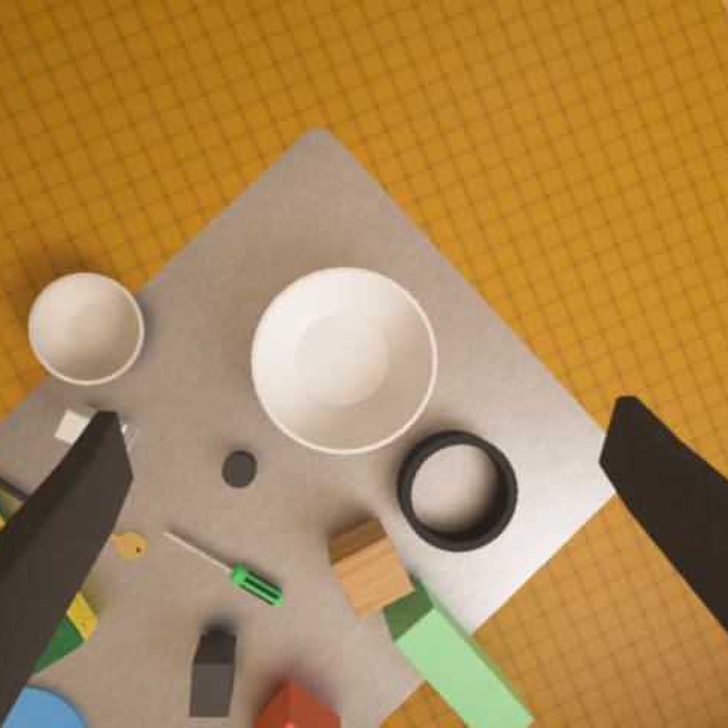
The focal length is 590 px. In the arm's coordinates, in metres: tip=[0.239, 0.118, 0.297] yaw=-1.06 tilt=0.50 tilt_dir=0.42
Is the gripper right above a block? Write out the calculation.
Block: pixel (454, 662)
Where the gripper would land: (314, 363)
Error right in the image: about 0.093 m
Error up in the image: about -0.217 m
Image right, in the arm's axes = (cos(yaw), sin(yaw)) = (cos(-1.06), sin(-1.06)) = (0.489, -0.872)
Image up, in the arm's axes = (-sin(yaw), cos(yaw)) = (0.872, 0.489)
Move = error right * image right + error up * image up = 0.093 * (0.489, -0.872) + (-0.217) * (0.872, 0.489) = (-0.144, -0.187) m
Goal = tip + move = (0.239, 0.118) + (-0.144, -0.187) = (0.095, -0.069) m
Length of the move = sqrt((-0.144)^2 + (-0.187)^2) = 0.236 m
Lined up (within 0.02 m)? 0.236 >= 0.02, so no
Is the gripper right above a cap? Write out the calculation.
Cap: pixel (240, 469)
Where the gripper would land: (314, 363)
Error right in the image: about -0.059 m
Error up in the image: about -0.077 m
Image right, in the arm's axes = (cos(yaw), sin(yaw)) = (cos(-1.06), sin(-1.06)) = (0.489, -0.872)
Image up, in the arm's axes = (-sin(yaw), cos(yaw)) = (0.872, 0.489)
Move = error right * image right + error up * image up = -0.059 * (0.489, -0.872) + (-0.077) * (0.872, 0.489) = (-0.096, 0.014) m
Goal = tip + move = (0.239, 0.118) + (-0.096, 0.014) = (0.143, 0.132) m
Length of the move = sqrt((-0.096)^2 + 0.014^2) = 0.097 m
Lined up (within 0.02 m)? 0.097 >= 0.02, so no
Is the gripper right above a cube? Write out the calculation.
Cube: pixel (369, 567)
Where the gripper would land: (314, 363)
Error right in the image: about 0.034 m
Error up in the image: about -0.146 m
Image right, in the arm's axes = (cos(yaw), sin(yaw)) = (cos(-1.06), sin(-1.06)) = (0.489, -0.872)
Image up, in the arm's axes = (-sin(yaw), cos(yaw)) = (0.872, 0.489)
Move = error right * image right + error up * image up = 0.034 * (0.489, -0.872) + (-0.146) * (0.872, 0.489) = (-0.111, -0.101) m
Goal = tip + move = (0.239, 0.118) + (-0.111, -0.101) = (0.128, 0.017) m
Length of the move = sqrt((-0.111)^2 + (-0.101)^2) = 0.150 m
Lined up (within 0.02 m)? 0.150 >= 0.02, so no
